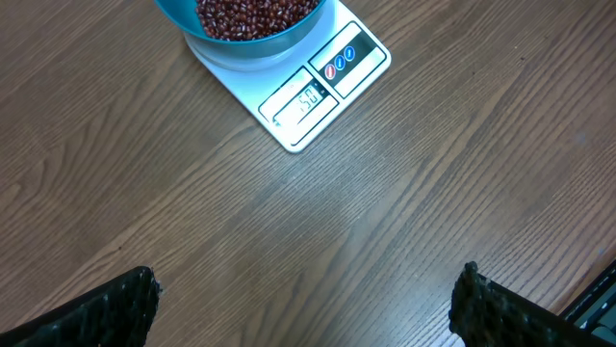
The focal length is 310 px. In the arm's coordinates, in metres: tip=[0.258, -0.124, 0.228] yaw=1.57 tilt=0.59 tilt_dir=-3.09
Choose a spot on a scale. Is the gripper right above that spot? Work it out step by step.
Scale: pixel (295, 87)
Going straight down, the gripper lands at: (315, 237)
Offset right in the image ≈ -0.020 m
Offset up in the image ≈ 0.155 m
Image right, in the arm's axes = (cos(yaw), sin(yaw)) = (cos(1.57), sin(1.57)) = (0.001, 1.000)
Image up, in the arm's axes = (-sin(yaw), cos(yaw)) = (-1.000, 0.001)
Move = offset right × image right + offset up × image up = -0.020 × (0.001, 1.000) + 0.155 × (-1.000, 0.001) = (-0.155, -0.020) m
Target = tip + move = (0.258, -0.124) + (-0.155, -0.020) = (0.103, -0.144) m
Length of the move = √((-0.155)² + (-0.020)²) = 0.156 m
Lined up (within 0.02 m)? 0.156 ≥ 0.02, so no
